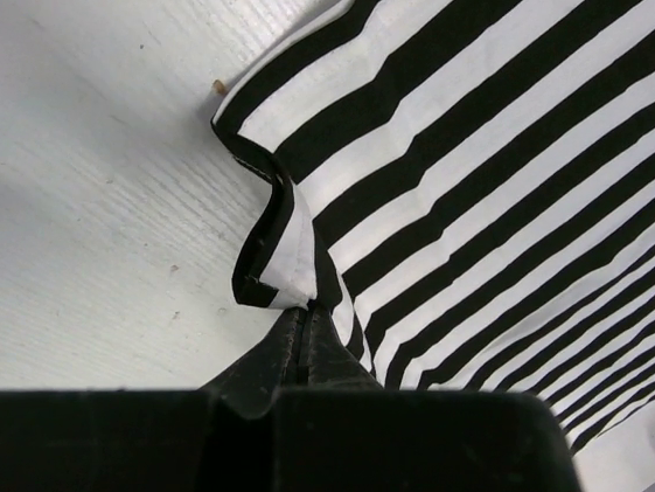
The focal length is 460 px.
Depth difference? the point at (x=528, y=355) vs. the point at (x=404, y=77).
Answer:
Roughly 15.4 centimeters.
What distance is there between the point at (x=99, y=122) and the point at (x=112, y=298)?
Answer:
Roughly 7.8 centimeters.
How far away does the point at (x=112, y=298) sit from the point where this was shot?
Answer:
Roughly 20.0 centimeters.
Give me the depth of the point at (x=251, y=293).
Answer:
Roughly 14.0 centimeters.
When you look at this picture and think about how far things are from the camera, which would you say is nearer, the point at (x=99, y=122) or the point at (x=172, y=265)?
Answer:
The point at (x=99, y=122).
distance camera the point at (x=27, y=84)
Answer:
Roughly 14.9 centimeters.
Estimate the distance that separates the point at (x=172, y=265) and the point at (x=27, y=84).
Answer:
Roughly 8.6 centimeters.
